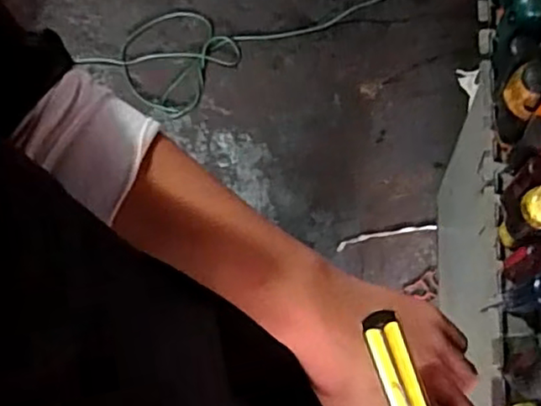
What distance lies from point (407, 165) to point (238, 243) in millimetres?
1123

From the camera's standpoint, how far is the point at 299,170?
1488 millimetres

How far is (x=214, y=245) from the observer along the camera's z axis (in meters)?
0.38

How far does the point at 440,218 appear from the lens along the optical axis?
137.8cm

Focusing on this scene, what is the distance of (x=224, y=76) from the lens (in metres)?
1.55

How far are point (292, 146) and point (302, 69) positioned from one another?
196 mm

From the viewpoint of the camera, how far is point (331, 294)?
369mm

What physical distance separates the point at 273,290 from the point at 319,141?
1154 mm

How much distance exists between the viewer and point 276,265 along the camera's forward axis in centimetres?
37.0

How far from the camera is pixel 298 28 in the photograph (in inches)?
61.87

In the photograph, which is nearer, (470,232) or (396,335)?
(396,335)

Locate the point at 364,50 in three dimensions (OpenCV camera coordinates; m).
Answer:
(0.228, -0.369, 1.532)

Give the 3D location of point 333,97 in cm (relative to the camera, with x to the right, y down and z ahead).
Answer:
(15.3, -24.9, 151.6)

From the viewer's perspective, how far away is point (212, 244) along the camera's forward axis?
0.38 metres

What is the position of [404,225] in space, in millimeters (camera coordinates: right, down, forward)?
(301, 51, 1399)

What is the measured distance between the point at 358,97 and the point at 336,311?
3.938 feet

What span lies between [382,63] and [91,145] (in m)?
1.23

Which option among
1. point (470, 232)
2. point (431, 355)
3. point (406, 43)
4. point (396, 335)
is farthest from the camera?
point (406, 43)

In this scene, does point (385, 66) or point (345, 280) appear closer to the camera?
point (345, 280)

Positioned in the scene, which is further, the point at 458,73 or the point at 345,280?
the point at 458,73

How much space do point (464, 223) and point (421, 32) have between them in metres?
0.48

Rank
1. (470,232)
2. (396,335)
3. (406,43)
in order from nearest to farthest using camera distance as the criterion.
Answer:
(396,335), (470,232), (406,43)

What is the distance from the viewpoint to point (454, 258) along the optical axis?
1.35 metres
